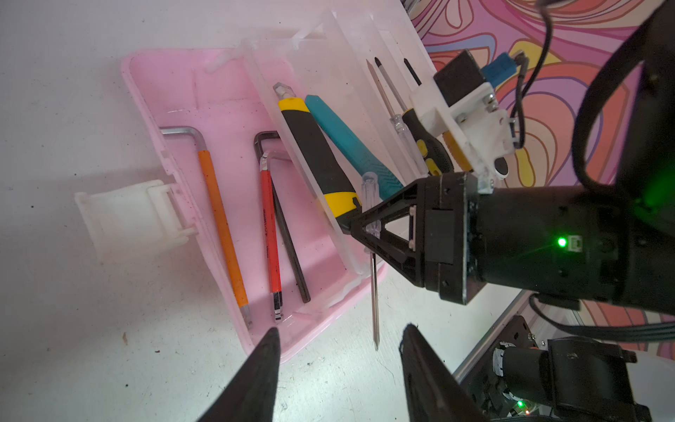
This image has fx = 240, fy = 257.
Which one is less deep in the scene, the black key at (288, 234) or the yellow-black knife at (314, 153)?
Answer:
The yellow-black knife, it seems.
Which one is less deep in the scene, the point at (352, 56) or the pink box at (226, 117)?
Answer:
The point at (352, 56), it seems.
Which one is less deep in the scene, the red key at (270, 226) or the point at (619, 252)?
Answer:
The point at (619, 252), it seems.
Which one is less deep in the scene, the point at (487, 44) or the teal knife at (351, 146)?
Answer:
The teal knife at (351, 146), it seems.
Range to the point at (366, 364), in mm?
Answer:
The depth is 277 mm.
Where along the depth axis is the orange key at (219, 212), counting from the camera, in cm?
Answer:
About 24.6 cm.
